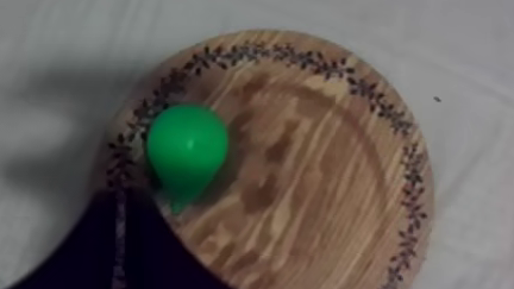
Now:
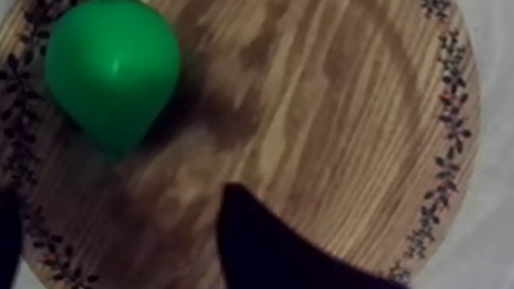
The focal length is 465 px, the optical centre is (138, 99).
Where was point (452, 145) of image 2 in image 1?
[412, 223]
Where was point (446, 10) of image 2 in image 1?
[409, 129]
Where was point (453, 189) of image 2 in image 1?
[413, 256]
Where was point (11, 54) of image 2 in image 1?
[120, 133]
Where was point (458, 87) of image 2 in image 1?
[417, 182]
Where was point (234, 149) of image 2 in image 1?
[256, 214]
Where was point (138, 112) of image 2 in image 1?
[201, 174]
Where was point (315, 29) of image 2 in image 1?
[316, 139]
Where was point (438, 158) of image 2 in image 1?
[400, 232]
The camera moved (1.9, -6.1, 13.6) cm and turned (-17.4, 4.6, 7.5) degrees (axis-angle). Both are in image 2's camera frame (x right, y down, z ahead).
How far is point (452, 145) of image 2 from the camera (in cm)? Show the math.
In image 1: (412, 223)
Lens distortion: too large to triangulate
Depth: about 24.4 cm
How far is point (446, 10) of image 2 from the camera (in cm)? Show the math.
In image 1: (409, 129)
Lens distortion: too large to triangulate
Depth: about 23.3 cm
